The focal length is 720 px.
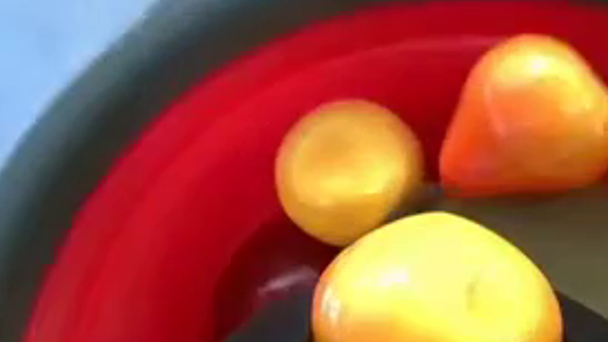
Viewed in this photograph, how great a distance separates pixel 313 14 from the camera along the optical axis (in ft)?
0.46

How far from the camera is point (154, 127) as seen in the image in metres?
0.15

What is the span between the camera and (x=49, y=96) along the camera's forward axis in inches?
55.29

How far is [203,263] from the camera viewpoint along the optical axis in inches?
6.55

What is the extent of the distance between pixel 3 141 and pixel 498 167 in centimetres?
141.5

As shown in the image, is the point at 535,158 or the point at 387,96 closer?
the point at 535,158

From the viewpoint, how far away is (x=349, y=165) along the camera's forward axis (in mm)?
145

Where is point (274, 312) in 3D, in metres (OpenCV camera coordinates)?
(-0.004, 0.019, 0.097)

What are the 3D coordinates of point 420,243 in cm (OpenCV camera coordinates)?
(1.5, 0.9, 9.2)

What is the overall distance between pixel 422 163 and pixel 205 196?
0.05 metres

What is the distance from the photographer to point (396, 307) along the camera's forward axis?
0.282ft

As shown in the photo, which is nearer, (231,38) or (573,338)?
(573,338)

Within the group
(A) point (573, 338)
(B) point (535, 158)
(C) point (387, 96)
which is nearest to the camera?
(A) point (573, 338)

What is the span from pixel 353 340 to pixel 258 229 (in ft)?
0.27

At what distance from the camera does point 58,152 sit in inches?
5.50

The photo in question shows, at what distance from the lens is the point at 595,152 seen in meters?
0.13

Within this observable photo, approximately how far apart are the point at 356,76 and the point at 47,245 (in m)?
0.07

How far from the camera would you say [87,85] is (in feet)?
0.46

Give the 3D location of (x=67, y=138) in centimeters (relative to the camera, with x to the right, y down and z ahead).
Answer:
(-4.4, -0.6, 14.0)

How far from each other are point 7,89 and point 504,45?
1439mm

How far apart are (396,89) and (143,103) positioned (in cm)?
5.1

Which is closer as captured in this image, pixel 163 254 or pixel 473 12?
pixel 473 12

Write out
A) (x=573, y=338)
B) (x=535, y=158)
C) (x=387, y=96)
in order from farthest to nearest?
(x=387, y=96) > (x=535, y=158) > (x=573, y=338)
